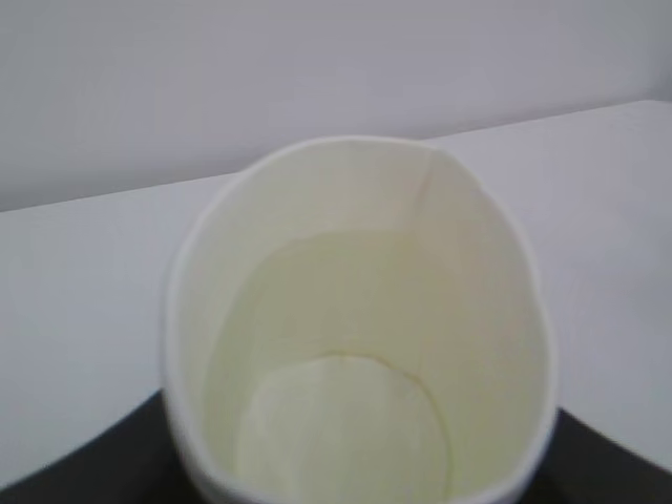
Which is nearer to the camera, would you say: the spot at pixel (459, 46) or the spot at pixel (170, 112)?
1. the spot at pixel (170, 112)
2. the spot at pixel (459, 46)
1. the spot at pixel (170, 112)

I'm wondering how far the spot at pixel (61, 270) is from the spot at pixel (480, 167).
1. 336 millimetres
2. 184 millimetres
3. 613 millimetres
4. 1118 millimetres
1. 336 millimetres

So how far away from us is the spot at pixel (649, 373) in this picture?
1. 267 millimetres
2. 570 millimetres
1. 267 millimetres

What depth does the camera see the spot at pixel (61, 270) at?
1. 211 millimetres
2. 309 millimetres
2. 309 millimetres

Which sits in front relative to the camera, the spot at pixel (80, 424) or the spot at pixel (27, 105)?
1. the spot at pixel (27, 105)
2. the spot at pixel (80, 424)
2. the spot at pixel (80, 424)

